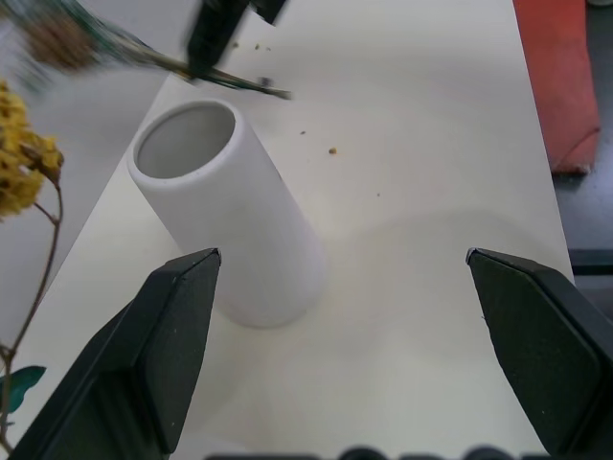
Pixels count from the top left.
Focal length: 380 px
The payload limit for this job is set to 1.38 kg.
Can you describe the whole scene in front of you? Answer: A plain white cylindrical vase stands on a white tabletop, with a few small crumbs scattered near it. Dried flowers with yellow blooms are at the left, and a blurry stem bundle is near a dark object at the top. Two black gripper fingers frame the lower part of the view, and something reddish is off the table at the upper right.
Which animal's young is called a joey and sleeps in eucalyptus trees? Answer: The koala
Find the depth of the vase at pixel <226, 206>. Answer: About 6.8in.
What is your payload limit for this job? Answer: 1.38 kg
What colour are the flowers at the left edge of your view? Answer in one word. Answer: Yellow
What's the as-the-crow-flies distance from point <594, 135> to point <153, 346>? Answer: About 49.7in.
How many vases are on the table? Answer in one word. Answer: One
